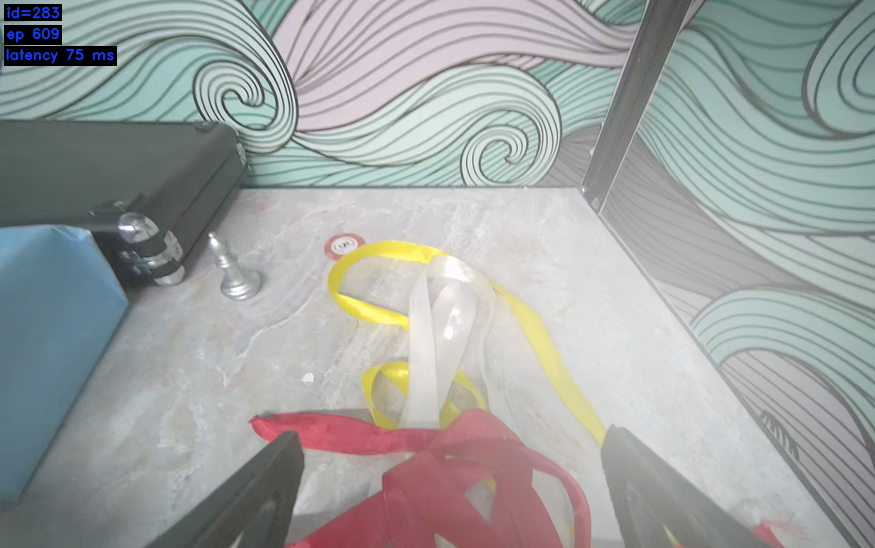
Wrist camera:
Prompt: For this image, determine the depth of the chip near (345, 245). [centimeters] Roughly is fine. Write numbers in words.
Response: thirty-three centimetres

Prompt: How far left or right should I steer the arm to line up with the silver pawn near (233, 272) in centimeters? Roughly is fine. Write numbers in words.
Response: eighteen centimetres left

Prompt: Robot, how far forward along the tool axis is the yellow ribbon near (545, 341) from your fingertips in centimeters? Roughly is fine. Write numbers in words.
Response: fourteen centimetres

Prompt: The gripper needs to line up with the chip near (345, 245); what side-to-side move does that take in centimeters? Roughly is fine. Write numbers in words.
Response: eleven centimetres left

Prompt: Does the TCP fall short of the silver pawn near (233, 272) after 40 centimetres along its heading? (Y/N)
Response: N

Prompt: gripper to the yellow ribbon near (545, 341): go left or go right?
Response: right

